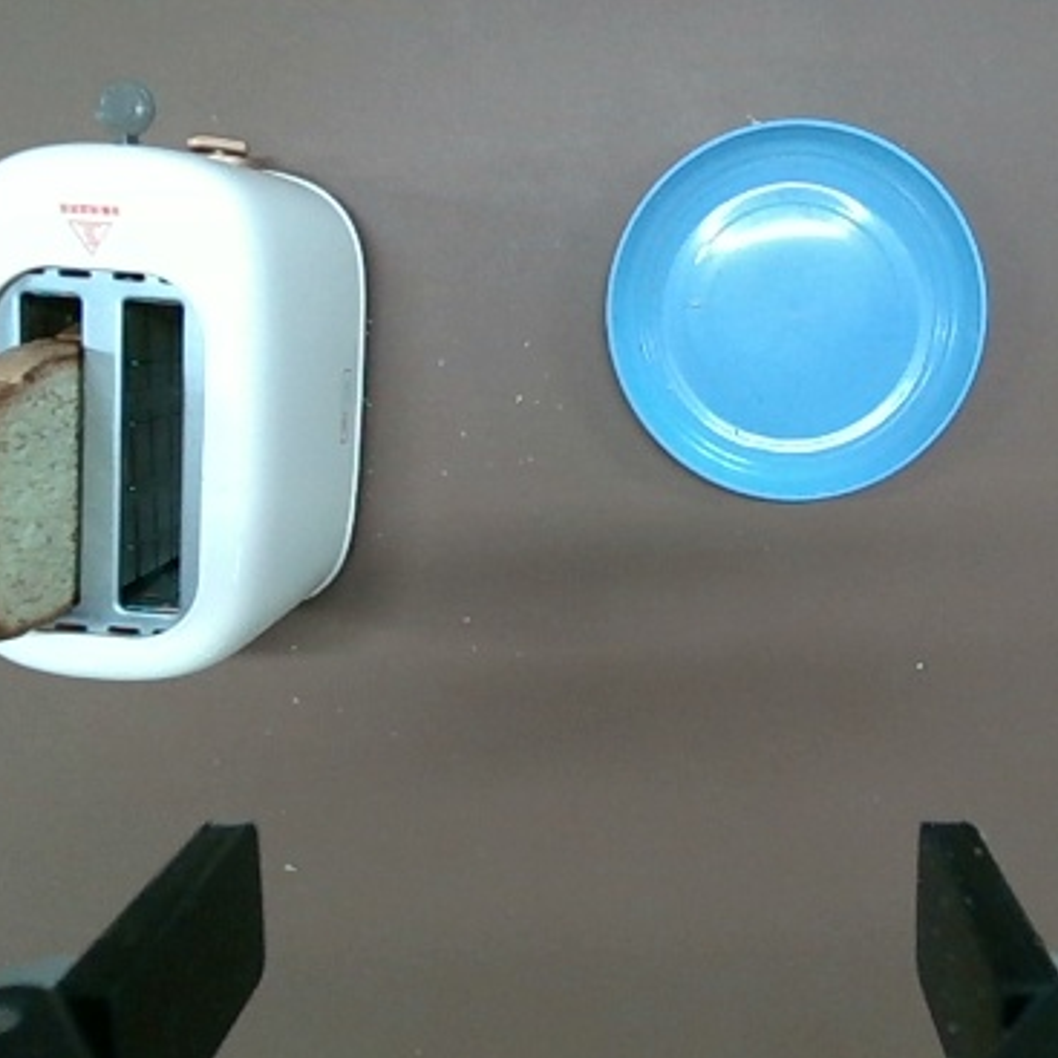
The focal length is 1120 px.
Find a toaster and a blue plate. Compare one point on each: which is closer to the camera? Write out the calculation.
Toaster: at (203, 269), depth ≈ 44.3 cm
Blue plate: at (799, 283), depth ≈ 59.8 cm
Depths: 44.3 < 59.8
Closer: toaster
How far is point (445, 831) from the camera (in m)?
0.641
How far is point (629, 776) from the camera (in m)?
0.638
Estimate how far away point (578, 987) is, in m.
0.653
